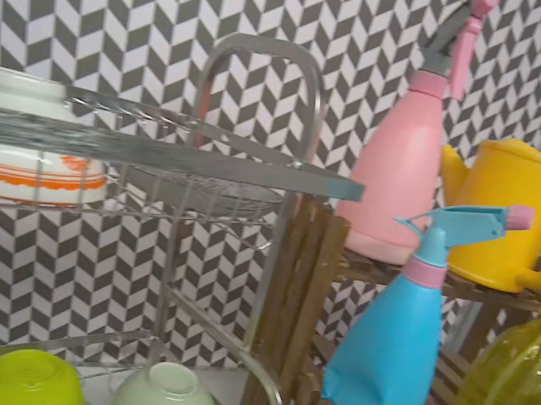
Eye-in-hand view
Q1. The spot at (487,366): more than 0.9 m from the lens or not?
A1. Nope.

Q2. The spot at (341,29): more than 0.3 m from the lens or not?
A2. Yep.

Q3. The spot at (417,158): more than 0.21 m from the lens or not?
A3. Yep.

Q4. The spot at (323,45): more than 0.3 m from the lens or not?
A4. Yep.

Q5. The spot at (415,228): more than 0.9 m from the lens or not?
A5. Nope.

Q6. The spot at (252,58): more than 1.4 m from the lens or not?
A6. Nope.

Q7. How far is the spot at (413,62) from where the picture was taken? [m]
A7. Roughly 0.734 m.

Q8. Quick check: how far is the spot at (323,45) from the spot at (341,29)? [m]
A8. Roughly 0.031 m.

